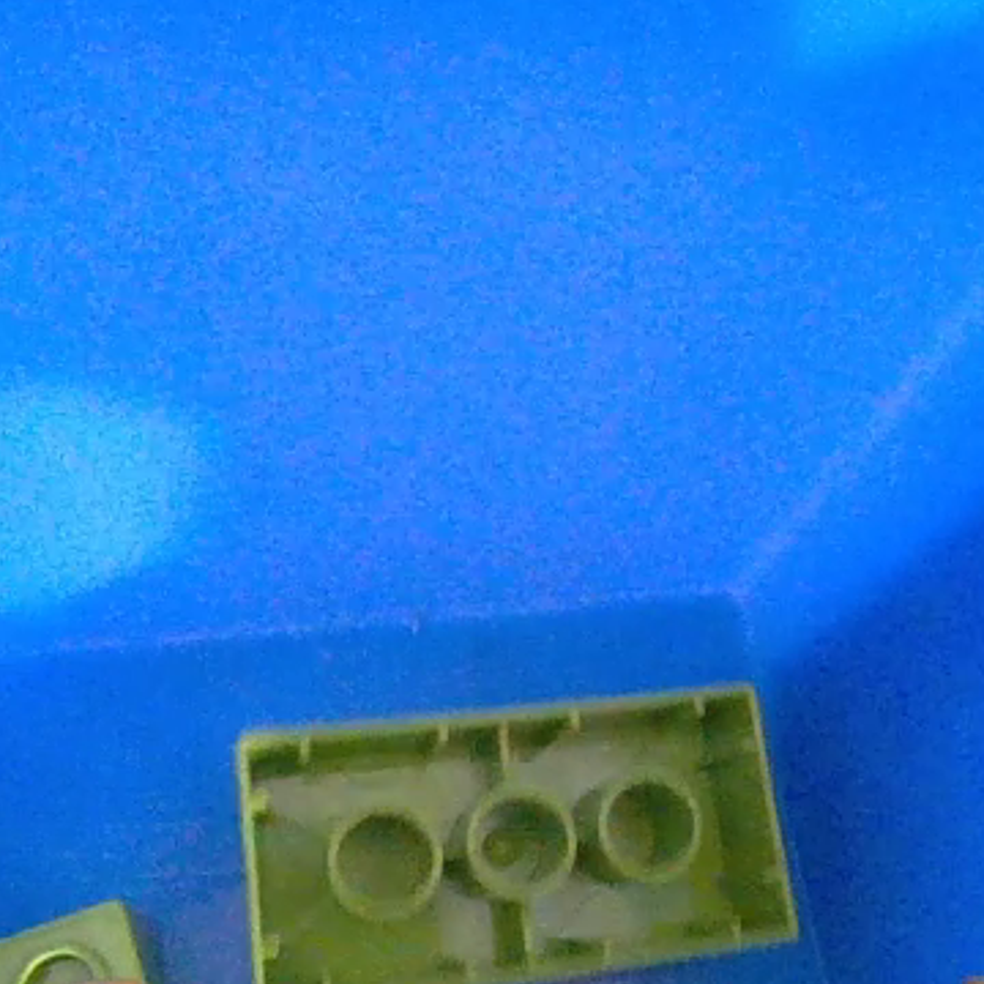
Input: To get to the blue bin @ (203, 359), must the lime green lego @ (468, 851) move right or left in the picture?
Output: left
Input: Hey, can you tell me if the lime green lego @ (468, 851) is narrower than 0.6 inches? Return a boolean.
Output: false
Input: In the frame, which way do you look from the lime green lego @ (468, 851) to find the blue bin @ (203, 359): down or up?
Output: up
